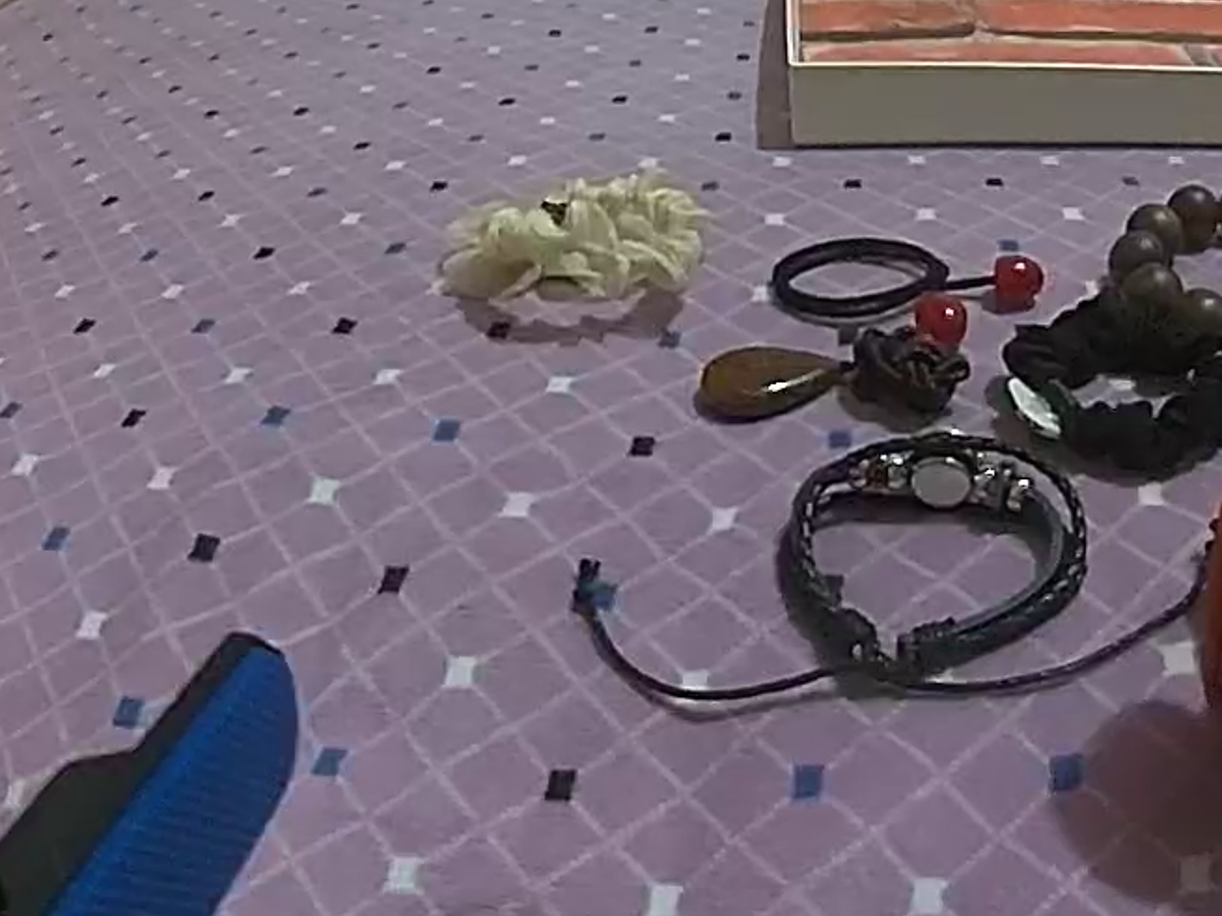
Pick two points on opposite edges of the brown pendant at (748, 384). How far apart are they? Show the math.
Actual size ≈ 3.8 cm
Opposite edges: (700, 384), (838, 384)
Size in pixels = 838 - 700 = 138 px
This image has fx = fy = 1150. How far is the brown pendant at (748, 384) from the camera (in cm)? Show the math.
Distance = focal length · actual size / size in pixels = 1150 · 3.8 / 138 = 31.7 cm
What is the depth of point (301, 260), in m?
0.388
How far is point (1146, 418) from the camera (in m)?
0.271
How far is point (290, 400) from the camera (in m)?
0.317
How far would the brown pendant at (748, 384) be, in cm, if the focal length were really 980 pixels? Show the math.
Distance = focal length · actual size / size in pixels = 980 · 3.8 / 138 = 27.0 cm
